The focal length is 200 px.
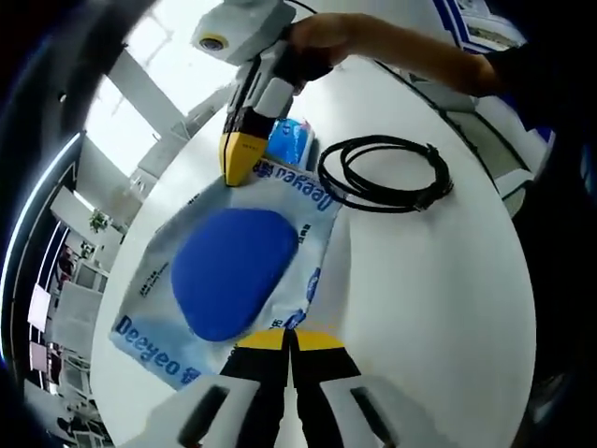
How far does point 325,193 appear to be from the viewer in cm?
17.3

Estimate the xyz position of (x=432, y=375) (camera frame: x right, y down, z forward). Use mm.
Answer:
(100, 108, 87)

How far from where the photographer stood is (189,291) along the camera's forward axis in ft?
0.420

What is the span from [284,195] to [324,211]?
3.7 centimetres

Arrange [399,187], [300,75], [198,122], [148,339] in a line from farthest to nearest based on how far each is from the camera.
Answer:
[198,122] > [399,187] > [300,75] > [148,339]

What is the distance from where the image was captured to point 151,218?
1.844 feet

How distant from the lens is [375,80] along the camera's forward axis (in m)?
0.416

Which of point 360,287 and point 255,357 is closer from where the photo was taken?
point 255,357

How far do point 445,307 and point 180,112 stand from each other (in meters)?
3.039

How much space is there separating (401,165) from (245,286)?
217 millimetres

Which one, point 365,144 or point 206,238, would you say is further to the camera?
point 365,144

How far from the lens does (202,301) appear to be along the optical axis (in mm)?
128

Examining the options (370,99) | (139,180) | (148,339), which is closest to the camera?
(148,339)

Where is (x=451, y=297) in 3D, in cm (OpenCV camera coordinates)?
(12.2, 5.6, 11.5)

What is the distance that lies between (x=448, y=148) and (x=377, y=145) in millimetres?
104

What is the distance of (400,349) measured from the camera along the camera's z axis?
11.3cm

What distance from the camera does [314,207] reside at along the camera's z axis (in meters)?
0.170

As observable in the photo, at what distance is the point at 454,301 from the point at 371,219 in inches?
4.46

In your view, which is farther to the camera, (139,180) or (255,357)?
(139,180)

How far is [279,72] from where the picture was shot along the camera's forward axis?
4.72 inches

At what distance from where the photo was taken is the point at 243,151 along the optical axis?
0.144m

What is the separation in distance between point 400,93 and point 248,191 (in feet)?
1.320

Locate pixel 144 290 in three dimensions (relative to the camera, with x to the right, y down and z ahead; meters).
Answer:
(-0.122, 0.050, 0.116)
